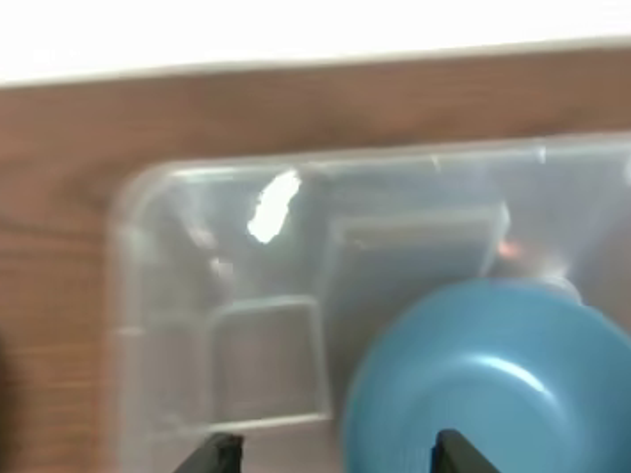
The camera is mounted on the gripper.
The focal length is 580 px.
### distance the surface at <141, 24> and the container at <203, 265>
(Unit: inches)
8.0 inches

### Given the container at <203, 265> and the surface at <539, 77>, return the one farther from the camera.
The surface at <539, 77>

### What's the range from the camera to the surface at <406, 223>? (Unit: inches)
11.4 inches

